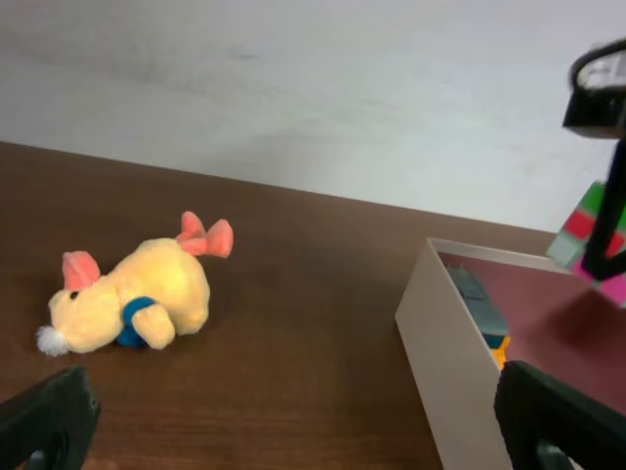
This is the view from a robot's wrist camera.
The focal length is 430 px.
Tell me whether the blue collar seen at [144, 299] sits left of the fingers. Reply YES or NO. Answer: YES
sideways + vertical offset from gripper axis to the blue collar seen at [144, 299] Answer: left: 11.0 centimetres; down: 9.9 centimetres
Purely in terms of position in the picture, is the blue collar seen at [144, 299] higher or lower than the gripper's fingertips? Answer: higher
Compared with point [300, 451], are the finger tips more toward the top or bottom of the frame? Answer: top
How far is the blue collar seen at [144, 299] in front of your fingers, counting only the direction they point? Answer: 17.7 centimetres
